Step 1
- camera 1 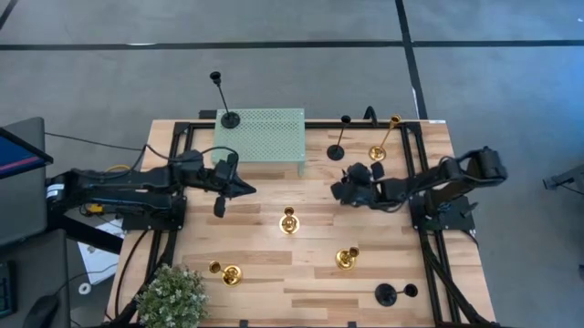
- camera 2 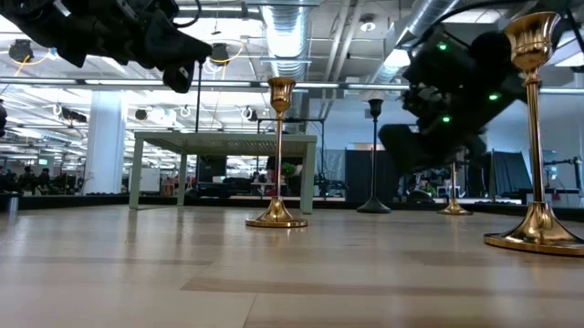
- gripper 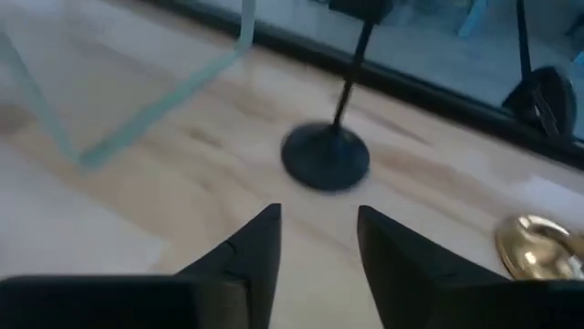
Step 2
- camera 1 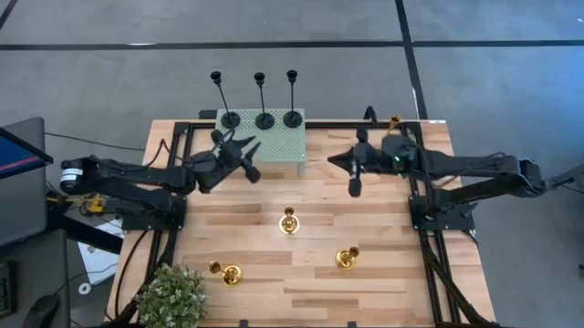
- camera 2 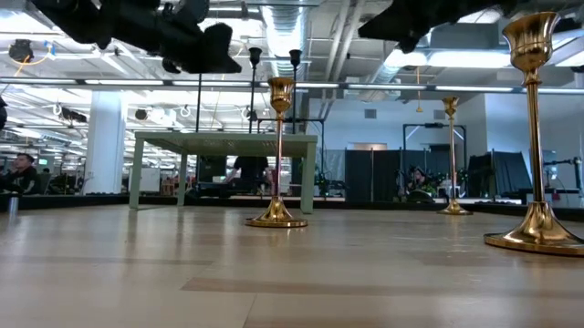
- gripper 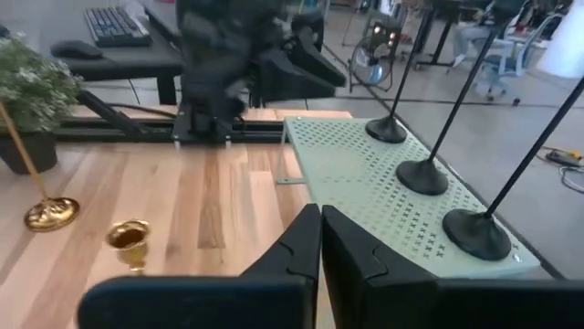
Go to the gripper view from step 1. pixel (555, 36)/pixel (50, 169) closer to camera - Pixel (50, 169).
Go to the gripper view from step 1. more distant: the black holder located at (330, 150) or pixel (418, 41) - Pixel (418, 41).
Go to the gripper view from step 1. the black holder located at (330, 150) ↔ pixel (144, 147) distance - 13.6 centimeters.
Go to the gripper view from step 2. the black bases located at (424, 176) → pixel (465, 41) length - 494.4 centimeters.
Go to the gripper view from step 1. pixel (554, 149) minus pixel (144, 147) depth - 3.8 centimeters.
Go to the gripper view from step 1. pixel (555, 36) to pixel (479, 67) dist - 119.0 centimeters.
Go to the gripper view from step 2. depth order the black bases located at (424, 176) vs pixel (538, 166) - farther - Pixel (538, 166).
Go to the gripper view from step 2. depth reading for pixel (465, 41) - 431.1 centimeters.
